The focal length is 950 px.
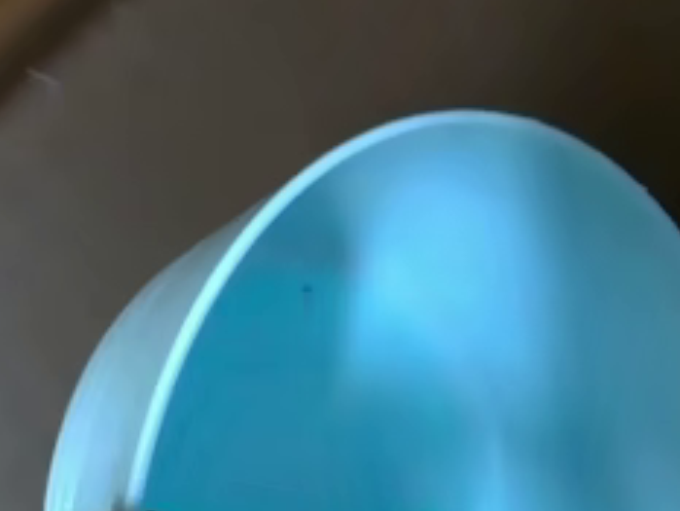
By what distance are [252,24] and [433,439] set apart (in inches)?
6.38

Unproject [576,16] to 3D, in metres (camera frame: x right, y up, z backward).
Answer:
(0.069, 0.073, -0.316)

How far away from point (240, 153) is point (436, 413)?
0.443 feet

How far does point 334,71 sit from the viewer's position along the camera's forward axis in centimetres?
29.5

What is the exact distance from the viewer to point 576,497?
172mm

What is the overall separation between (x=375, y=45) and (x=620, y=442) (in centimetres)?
16.3

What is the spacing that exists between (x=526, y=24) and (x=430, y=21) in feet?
0.10

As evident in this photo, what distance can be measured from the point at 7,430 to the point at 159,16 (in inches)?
5.20

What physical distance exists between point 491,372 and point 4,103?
170 mm

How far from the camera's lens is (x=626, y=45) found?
318mm

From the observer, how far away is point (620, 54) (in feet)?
1.04

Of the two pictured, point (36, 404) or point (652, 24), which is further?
point (652, 24)

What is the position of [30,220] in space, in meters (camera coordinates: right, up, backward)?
(-0.090, 0.010, -0.268)

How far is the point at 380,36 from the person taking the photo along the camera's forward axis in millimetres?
300

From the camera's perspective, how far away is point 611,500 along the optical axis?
0.17 meters

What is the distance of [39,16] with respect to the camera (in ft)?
0.90

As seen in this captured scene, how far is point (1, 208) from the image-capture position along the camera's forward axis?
26.6 cm

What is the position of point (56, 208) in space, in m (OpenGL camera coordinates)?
(-0.083, 0.014, -0.270)

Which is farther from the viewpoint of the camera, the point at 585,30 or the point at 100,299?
the point at 585,30

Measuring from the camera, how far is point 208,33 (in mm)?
287
